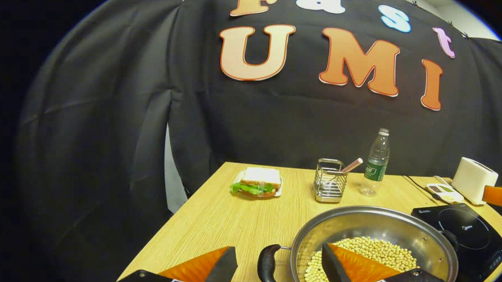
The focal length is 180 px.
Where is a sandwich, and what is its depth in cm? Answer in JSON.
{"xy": [259, 182], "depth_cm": 45.0}
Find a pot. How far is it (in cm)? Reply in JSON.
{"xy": [351, 221], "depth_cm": 29.5}
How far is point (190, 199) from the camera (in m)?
0.403
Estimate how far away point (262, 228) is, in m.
0.342
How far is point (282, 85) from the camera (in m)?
0.653
